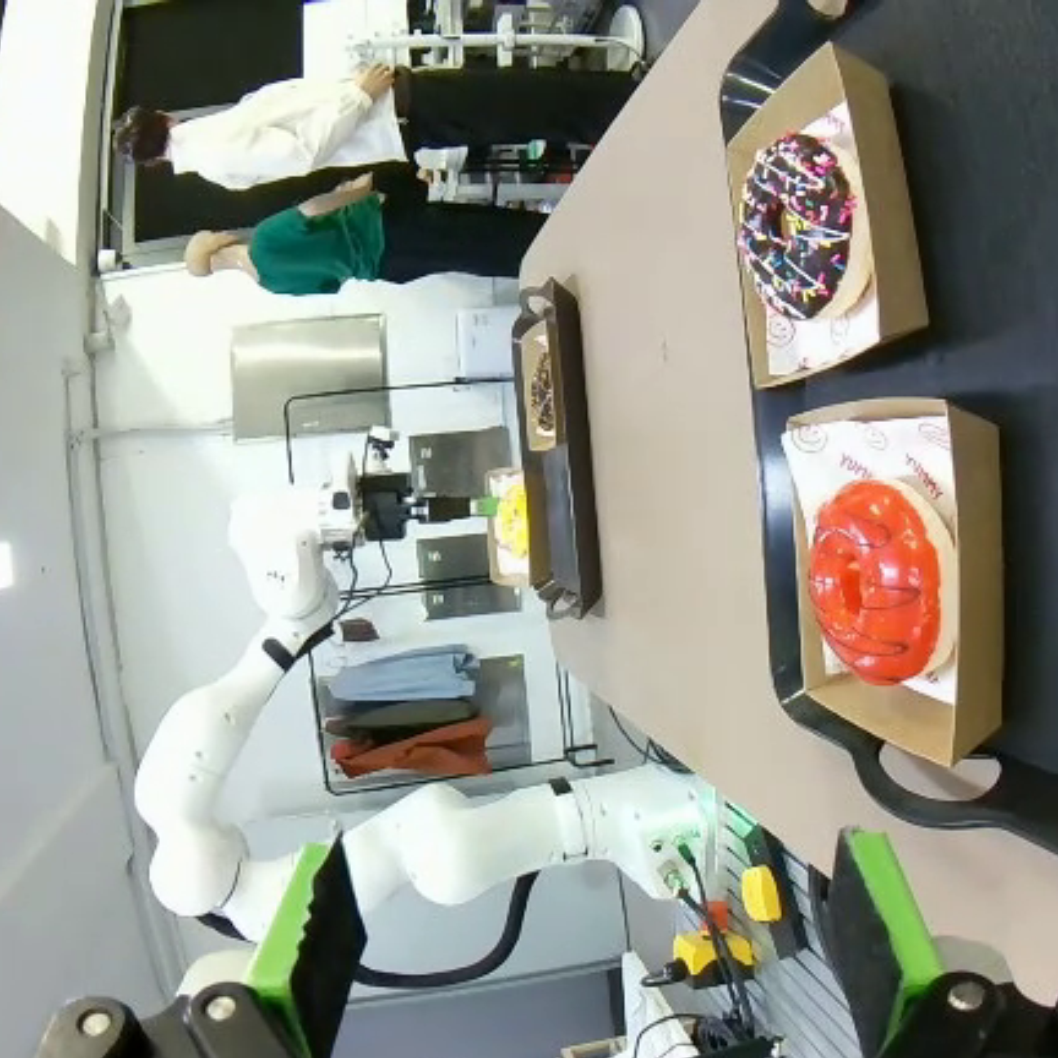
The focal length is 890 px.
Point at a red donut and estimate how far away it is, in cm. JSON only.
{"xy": [882, 557], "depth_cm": 35.0}
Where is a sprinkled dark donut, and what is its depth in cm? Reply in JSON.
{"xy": [797, 197], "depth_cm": 37.2}
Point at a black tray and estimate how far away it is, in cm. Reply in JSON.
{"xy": [1037, 344], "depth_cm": 29.1}
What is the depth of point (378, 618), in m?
4.328
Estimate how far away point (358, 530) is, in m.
1.085
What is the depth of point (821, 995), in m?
0.833
